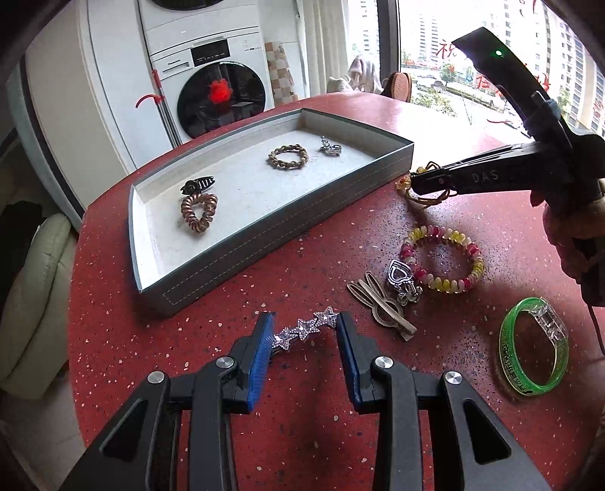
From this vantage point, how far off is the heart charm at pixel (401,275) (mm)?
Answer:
150
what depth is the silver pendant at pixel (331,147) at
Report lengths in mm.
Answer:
267
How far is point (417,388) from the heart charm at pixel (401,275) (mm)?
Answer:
93
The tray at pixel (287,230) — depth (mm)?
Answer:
176
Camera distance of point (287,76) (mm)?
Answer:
1104
